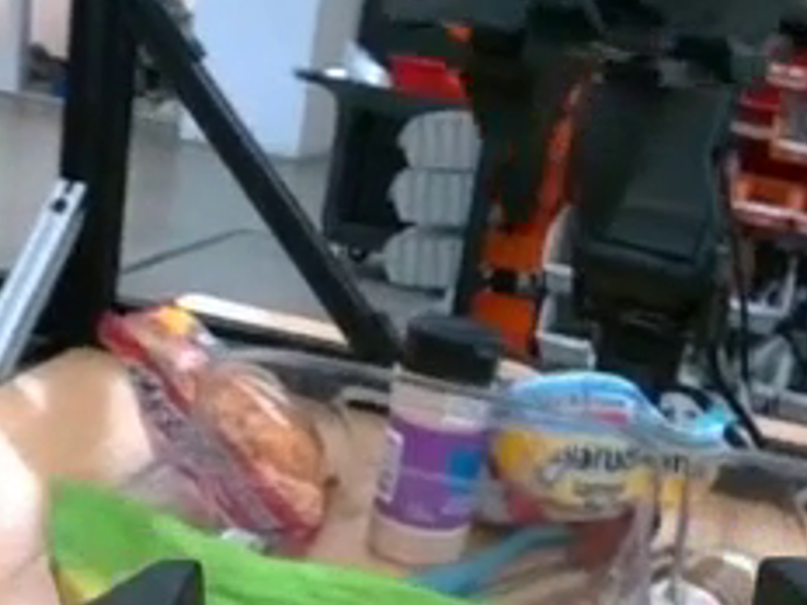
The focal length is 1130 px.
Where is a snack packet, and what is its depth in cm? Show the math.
Pixel: (234, 425)
Opposite edges: (102, 327), (326, 514)
Size in the image = sqrt((326 - 102)^2 + (514 - 327)^2) = 292 px
Actual size ≈ 12.8 cm
Distance from the camera = focal length * actual size / size in the image = 1130 * 12.8 / 292 = 49.5 cm
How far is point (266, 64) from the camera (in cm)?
530.2
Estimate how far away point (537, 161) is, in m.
0.461
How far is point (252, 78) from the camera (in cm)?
533.0
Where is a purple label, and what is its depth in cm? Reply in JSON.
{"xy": [436, 457], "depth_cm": 49.2}
